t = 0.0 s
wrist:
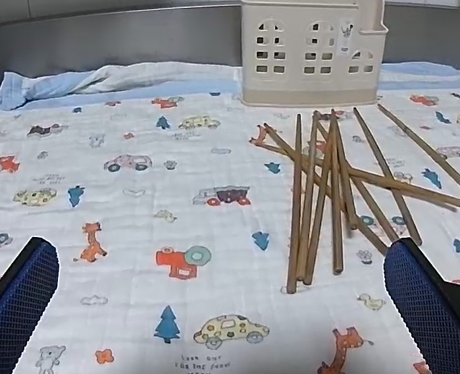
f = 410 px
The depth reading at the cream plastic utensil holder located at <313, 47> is 48.1 centimetres.
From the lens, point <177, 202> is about 38.8 centimetres away.
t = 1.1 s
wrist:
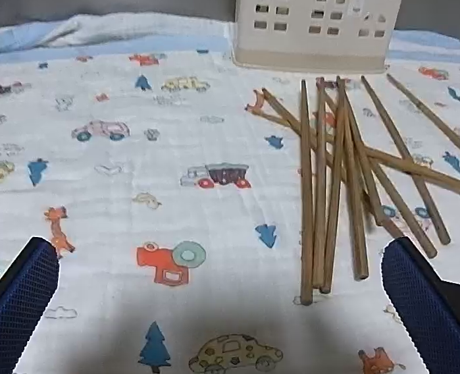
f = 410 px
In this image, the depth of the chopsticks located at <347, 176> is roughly 32.7 centimetres.
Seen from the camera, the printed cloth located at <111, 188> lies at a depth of 30.5 centimetres.
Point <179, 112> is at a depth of 38.2 centimetres.
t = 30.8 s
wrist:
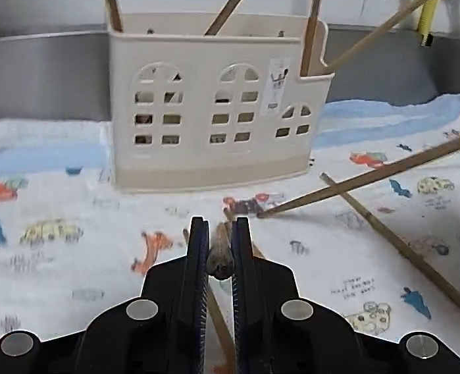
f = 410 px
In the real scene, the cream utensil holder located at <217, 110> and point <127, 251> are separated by 13.1 centimetres, point to point.
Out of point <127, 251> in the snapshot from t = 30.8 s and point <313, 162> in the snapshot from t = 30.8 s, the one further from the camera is point <313, 162> in the snapshot from t = 30.8 s.
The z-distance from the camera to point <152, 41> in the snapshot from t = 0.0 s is 56.8 centimetres.
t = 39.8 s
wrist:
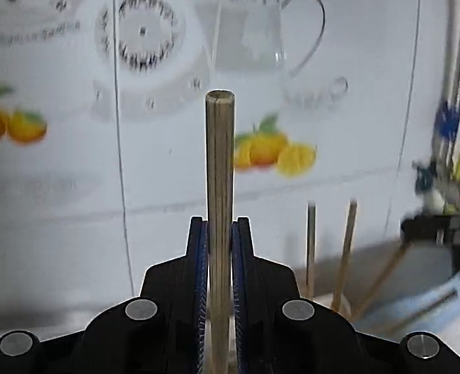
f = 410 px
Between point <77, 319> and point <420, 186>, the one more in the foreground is point <77, 319>.
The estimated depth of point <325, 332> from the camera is 7.7 centimetres.
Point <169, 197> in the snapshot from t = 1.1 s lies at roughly 30.3 centimetres from the camera.
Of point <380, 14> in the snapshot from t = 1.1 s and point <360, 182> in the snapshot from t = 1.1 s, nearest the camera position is point <360, 182> in the snapshot from t = 1.1 s.
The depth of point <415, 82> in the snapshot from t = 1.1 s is 46.3 centimetres.
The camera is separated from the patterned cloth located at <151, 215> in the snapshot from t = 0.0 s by 37.4 centimetres.
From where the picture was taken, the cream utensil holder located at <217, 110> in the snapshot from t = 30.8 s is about 32.1 centimetres away.
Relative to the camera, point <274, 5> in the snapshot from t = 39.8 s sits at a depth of 33.4 centimetres.
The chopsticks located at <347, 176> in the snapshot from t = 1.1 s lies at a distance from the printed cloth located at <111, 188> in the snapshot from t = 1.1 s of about 19.0 centimetres.
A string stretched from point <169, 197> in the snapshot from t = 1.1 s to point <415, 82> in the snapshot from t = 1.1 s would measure 35.0 centimetres.
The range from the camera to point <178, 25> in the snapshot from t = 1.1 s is 48.7 centimetres.
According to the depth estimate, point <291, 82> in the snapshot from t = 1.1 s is 43.6 centimetres from the camera.
